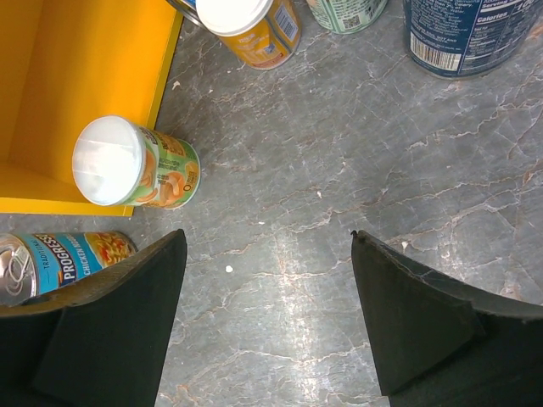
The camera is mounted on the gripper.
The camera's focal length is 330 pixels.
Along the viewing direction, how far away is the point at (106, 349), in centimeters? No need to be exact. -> 8 centimeters.
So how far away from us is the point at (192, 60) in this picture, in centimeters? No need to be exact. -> 35 centimeters.
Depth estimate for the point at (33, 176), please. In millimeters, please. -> 375 millimeters.
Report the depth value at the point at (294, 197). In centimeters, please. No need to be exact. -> 29 centimeters.
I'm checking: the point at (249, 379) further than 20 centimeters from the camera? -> Yes.
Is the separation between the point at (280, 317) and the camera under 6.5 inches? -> No.
